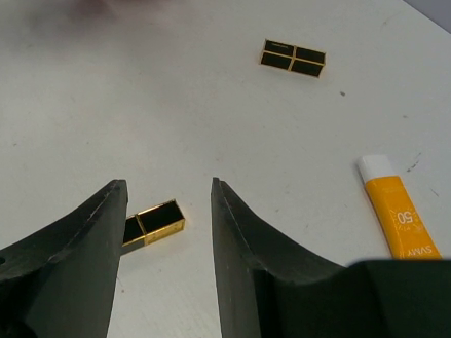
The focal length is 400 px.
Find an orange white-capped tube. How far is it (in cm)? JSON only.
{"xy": [407, 236], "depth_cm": 35.7}
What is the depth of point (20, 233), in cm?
35.1
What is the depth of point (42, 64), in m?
0.467
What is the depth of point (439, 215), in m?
0.389
